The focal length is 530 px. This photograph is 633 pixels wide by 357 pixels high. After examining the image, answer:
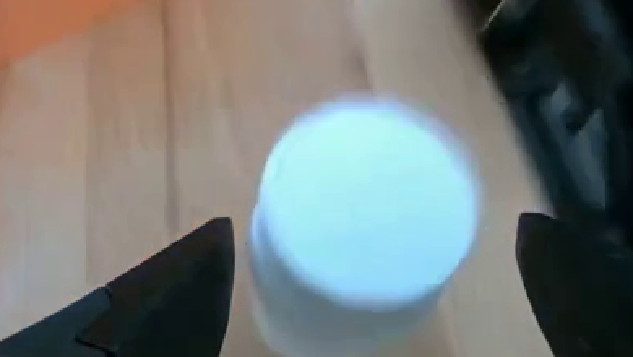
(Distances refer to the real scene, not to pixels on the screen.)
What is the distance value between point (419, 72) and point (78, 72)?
11.2 centimetres

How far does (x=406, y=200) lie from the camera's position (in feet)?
0.278

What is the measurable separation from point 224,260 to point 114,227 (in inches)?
2.37

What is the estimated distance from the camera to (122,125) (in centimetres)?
15.9

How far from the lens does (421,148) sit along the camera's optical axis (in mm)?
88

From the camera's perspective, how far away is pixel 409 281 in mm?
80

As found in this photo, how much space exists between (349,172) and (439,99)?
9.9 cm

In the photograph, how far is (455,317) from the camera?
5.74 inches

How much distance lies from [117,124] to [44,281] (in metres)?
0.049

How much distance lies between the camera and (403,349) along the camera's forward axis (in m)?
0.141

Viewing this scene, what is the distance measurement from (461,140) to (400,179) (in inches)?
3.54

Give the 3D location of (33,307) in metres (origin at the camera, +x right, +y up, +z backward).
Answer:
(-0.072, -0.032, -0.136)

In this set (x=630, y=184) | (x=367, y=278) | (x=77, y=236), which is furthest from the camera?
(x=630, y=184)

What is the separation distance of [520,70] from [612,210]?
5.3 cm

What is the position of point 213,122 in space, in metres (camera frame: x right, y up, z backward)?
(-0.032, 0.018, -0.163)

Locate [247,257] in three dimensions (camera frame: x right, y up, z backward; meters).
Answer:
(-0.019, -0.021, -0.146)

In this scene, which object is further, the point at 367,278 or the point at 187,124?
the point at 187,124

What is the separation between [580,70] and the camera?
153 millimetres

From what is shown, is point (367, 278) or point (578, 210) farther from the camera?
point (578, 210)

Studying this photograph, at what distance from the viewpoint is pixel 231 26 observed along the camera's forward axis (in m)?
0.179

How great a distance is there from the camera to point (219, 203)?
0.152 meters

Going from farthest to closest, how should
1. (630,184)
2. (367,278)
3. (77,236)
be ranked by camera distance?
(630,184)
(77,236)
(367,278)
